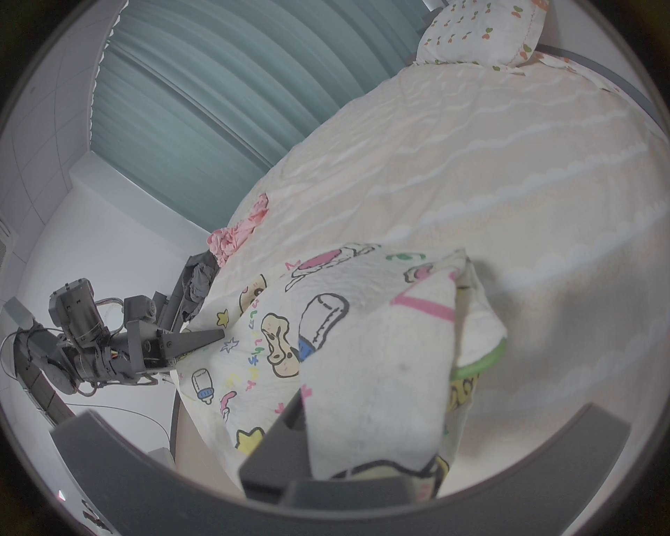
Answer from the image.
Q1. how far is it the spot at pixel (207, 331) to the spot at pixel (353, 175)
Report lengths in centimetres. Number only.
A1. 32

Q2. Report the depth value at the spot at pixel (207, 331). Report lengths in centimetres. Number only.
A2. 17

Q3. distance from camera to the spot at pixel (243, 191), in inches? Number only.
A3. 67

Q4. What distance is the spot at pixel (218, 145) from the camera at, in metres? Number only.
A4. 1.25

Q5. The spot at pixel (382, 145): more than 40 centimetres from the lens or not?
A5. No

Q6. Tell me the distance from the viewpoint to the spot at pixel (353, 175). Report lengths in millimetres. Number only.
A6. 294

